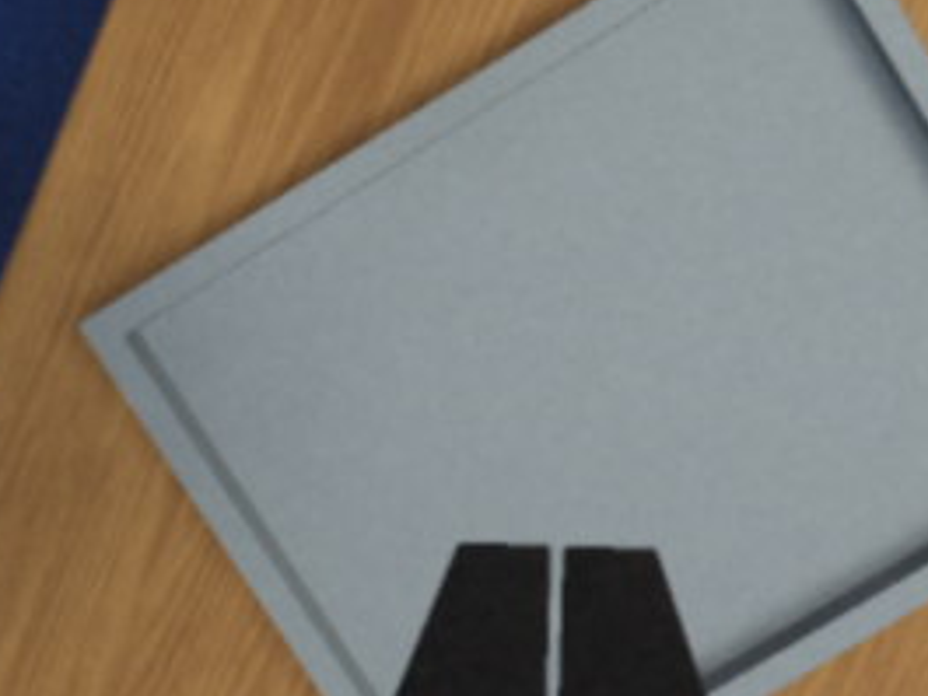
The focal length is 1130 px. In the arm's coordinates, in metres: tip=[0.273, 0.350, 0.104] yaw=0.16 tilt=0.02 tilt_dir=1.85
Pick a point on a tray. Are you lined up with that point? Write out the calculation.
Tray: pixel (642, 334)
Going straight down, the gripper lands at: (565, 339)
Error right in the picture ≈ 0.019 m
Error up in the picture ≈ 0.002 m
Picture right, in the arm's axes = (cos(yaw), sin(yaw)) = (cos(0.16), sin(0.16)) = (0.987, 0.159)
Picture up, in the arm's axes = (-sin(yaw), cos(yaw)) = (-0.159, 0.987)
Move = error right · picture right + error up · picture up = 0.019 · (0.987, 0.159) + 0.002 · (-0.159, 0.987) = (0.018, 0.005) m
Target = tip + move = (0.273, 0.350) + (0.018, 0.005) = (0.291, 0.355) m
Distance to move = √(0.018² + 0.005²) = 0.019 m
Lined up (within 0.02 m)? 0.019 < 0.02, so yes
